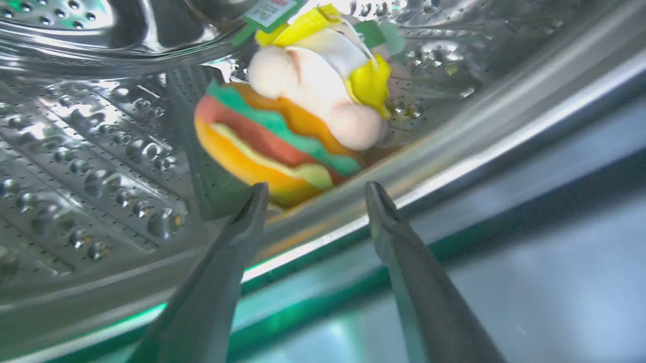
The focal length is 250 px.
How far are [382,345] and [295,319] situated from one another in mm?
38

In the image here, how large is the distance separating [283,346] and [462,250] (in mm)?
87

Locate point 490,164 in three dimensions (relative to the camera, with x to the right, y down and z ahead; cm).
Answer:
(6.9, -0.4, 9.8)

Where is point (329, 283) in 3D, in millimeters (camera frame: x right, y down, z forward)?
(4, 49, 112)

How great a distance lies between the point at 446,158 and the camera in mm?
112

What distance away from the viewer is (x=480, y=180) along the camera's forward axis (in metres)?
0.100

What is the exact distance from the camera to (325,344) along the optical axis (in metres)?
0.105

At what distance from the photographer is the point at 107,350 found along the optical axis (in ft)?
0.315

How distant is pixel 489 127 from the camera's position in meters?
0.107

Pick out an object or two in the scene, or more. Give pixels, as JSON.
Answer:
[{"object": "green-and-white tag", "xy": [270, 9]}, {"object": "plush toy", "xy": [303, 111]}]

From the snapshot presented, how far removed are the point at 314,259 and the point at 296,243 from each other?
0.037 ft

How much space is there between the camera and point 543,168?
0.092 meters

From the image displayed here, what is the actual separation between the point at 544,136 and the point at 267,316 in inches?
5.35

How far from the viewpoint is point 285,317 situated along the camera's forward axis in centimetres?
11.1

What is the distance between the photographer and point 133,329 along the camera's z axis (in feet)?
0.330
